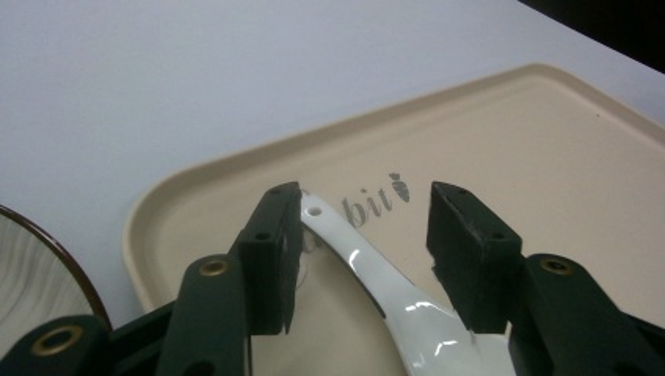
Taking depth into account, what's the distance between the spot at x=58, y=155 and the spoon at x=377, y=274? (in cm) 14.7
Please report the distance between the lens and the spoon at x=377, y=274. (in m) 0.126
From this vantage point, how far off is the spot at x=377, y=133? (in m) 0.206
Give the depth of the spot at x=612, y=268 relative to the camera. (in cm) 17.7
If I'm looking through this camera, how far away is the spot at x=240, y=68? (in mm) 226
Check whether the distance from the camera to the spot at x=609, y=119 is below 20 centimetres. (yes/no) no
